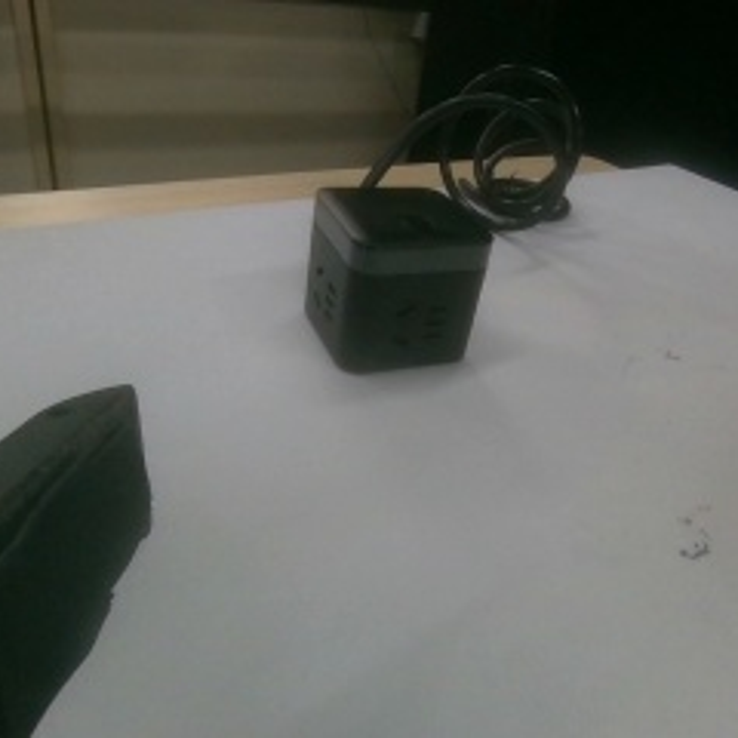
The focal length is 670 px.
The width across the black cube-shaped power socket works out to 7.2 centimetres.
